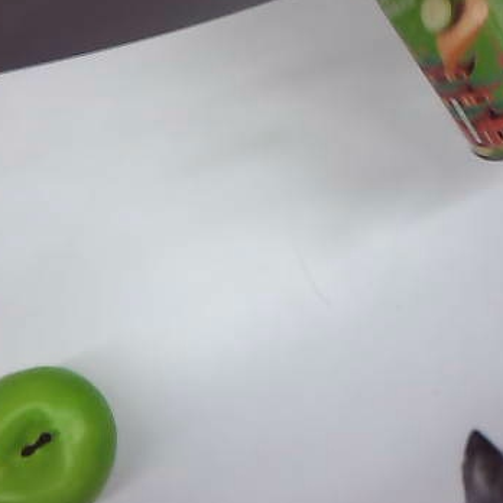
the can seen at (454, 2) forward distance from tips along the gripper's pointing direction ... 28.2 centimeters
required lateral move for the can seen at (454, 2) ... right
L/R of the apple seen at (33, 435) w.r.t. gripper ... left
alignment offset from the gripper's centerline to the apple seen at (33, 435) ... left by 10.5 centimeters, down by 17.6 centimeters
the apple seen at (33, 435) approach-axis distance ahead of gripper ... 15.4 centimeters
